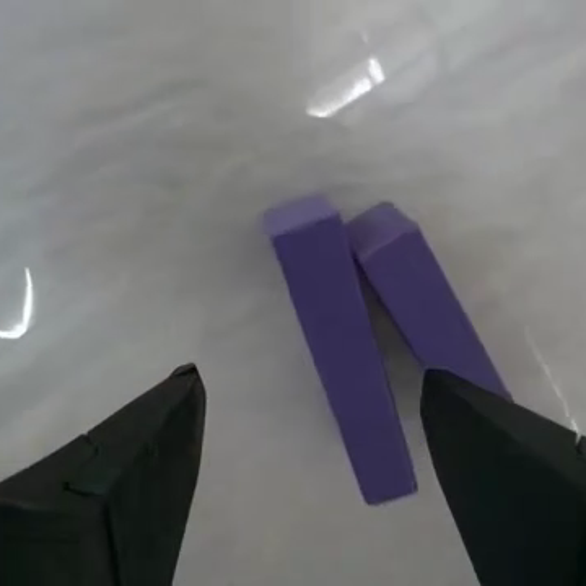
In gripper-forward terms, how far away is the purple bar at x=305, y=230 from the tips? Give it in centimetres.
approx. 0.5 centimetres

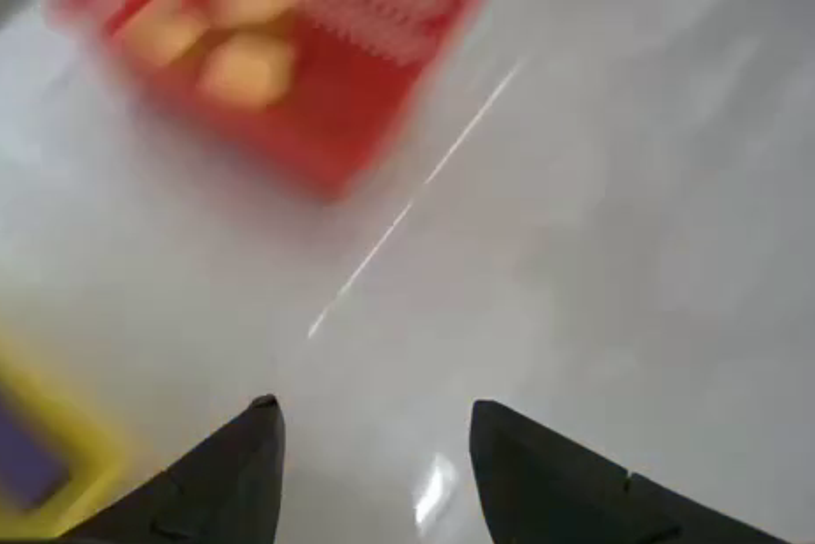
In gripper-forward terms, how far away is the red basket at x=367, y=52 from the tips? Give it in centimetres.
approx. 22.7 centimetres

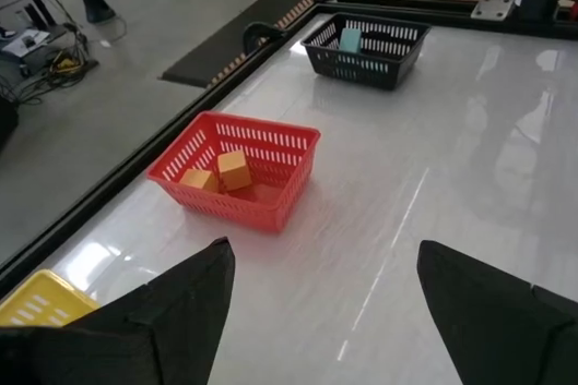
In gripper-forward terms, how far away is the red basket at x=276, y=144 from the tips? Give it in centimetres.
approx. 28.7 centimetres

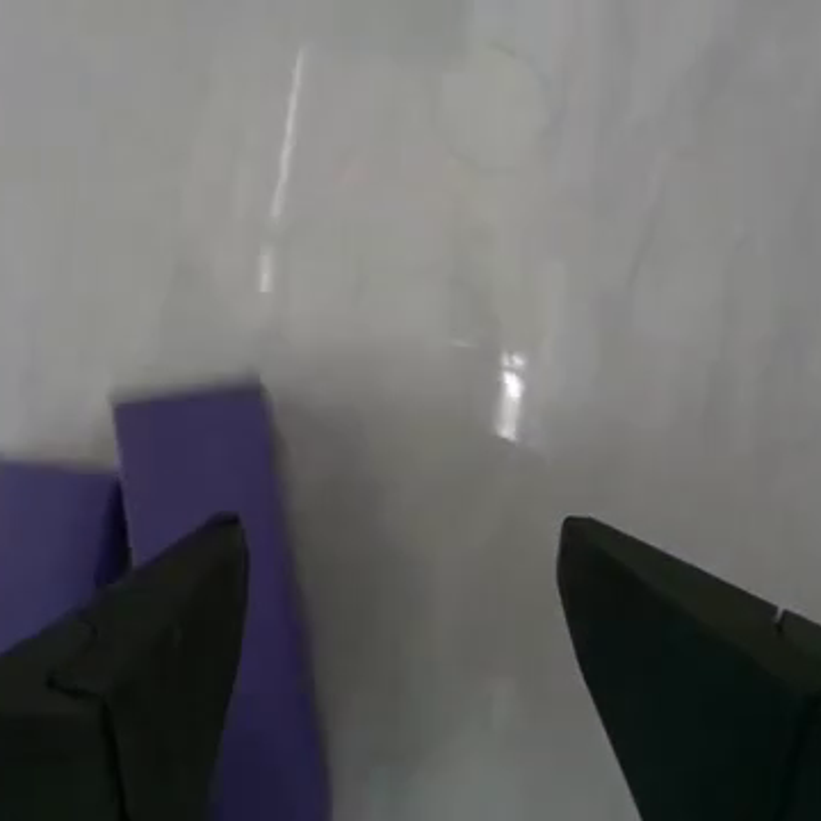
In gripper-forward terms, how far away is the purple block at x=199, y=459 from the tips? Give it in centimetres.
approx. 1.6 centimetres

